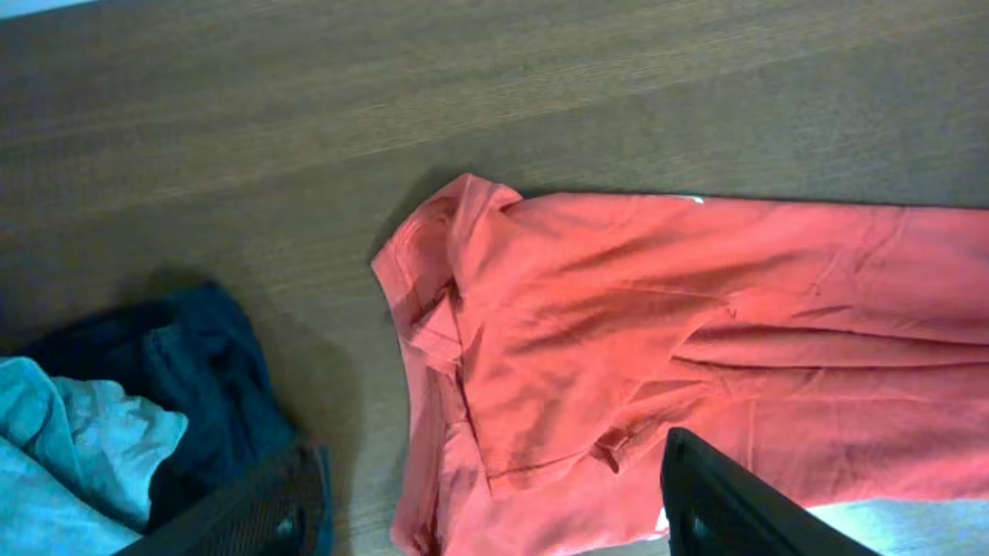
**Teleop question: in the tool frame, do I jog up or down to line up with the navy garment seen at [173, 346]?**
down

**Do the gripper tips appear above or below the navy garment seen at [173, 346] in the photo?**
below

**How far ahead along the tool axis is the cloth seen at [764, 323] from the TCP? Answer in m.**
0.246m

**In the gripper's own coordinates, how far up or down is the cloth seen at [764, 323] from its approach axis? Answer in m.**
down by 0.120m

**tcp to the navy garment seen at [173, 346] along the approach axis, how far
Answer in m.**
0.184m

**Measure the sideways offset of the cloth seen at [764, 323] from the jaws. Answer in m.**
right by 0.198m

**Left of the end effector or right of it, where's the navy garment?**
left

